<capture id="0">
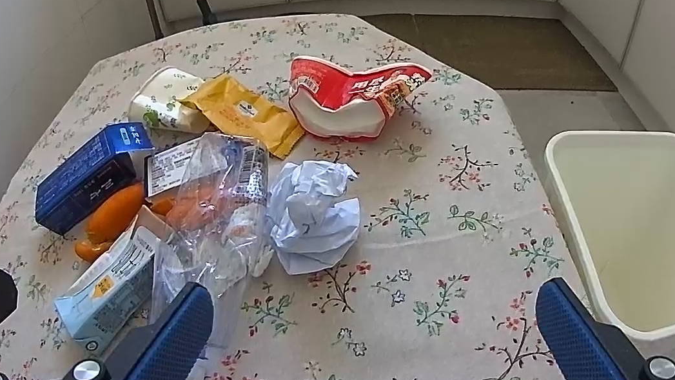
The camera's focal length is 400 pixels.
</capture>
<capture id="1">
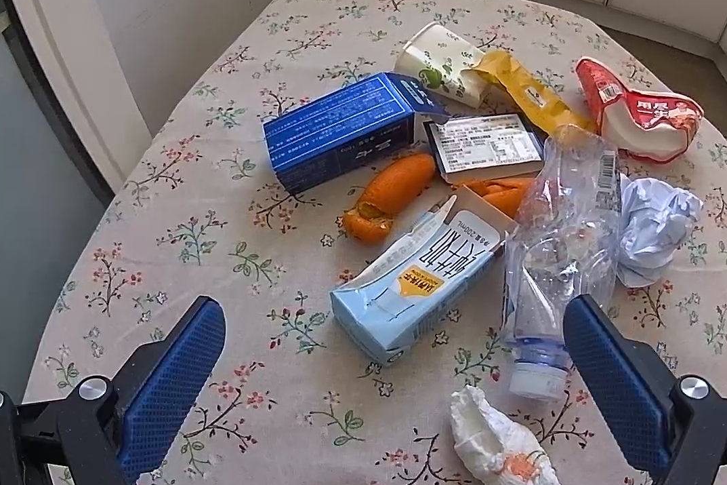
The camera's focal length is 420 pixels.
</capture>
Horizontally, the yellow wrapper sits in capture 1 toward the right.
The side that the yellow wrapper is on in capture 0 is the left.
